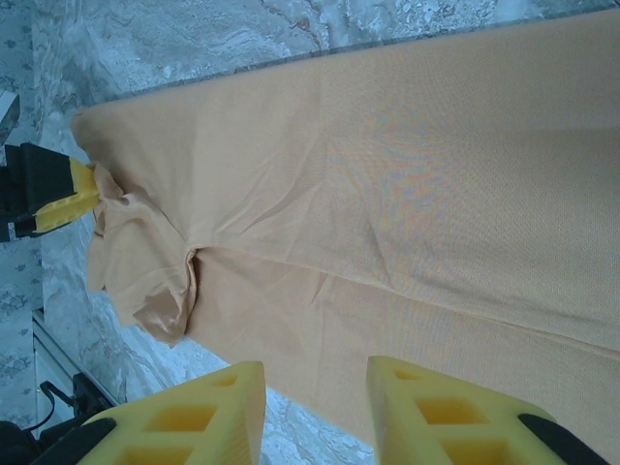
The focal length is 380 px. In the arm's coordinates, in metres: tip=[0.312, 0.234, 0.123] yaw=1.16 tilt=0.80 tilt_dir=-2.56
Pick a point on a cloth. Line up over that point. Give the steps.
Cloth: at (388, 195)
Spot straight below the gripper: (464, 299)
Gap right in the image ≈ -0.037 m
Gap up in the image ≈ 0.050 m
Image right, in the arm's axes = (cos(yaw), sin(yaw)) = (cos(1.16), sin(1.16)) = (0.399, 0.917)
Image up, in the arm's axes = (-sin(yaw), cos(yaw)) = (-0.917, 0.399)
Move = gap right × image right + gap up × image up = -0.037 × (0.399, 0.917) + 0.050 × (-0.917, 0.399) = (-0.061, -0.014) m
New position = tip + move = (0.312, 0.234) + (-0.061, -0.014) = (0.251, 0.220) m
Distance to move = √((-0.061)² + (-0.014)²) = 0.063 m
Already lined up (within 0.02 m)? 0.063 ≥ 0.02, so no
